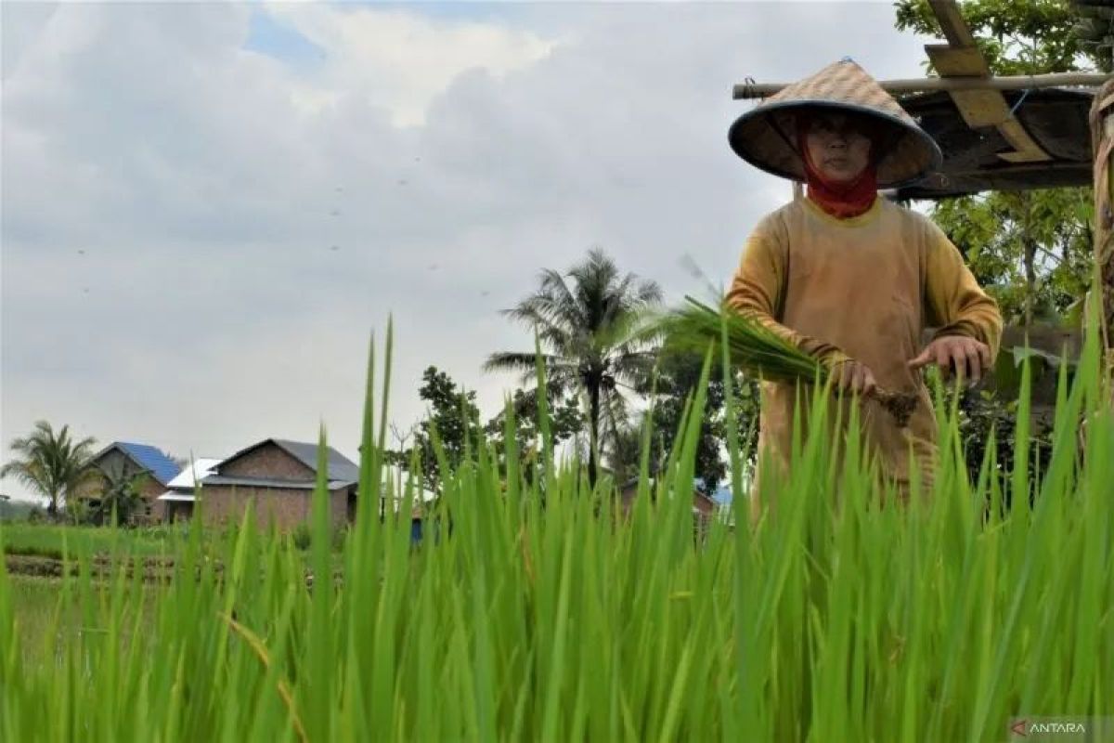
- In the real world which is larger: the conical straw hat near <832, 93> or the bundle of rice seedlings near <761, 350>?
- The bundle of rice seedlings.
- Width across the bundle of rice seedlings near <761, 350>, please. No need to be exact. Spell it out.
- Eight centimetres.
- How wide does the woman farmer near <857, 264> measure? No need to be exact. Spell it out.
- Forty-five centimetres.
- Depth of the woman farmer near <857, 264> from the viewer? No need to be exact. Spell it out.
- Four hundred nine centimetres.
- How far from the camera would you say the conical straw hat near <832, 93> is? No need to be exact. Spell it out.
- Four hundred two centimetres.
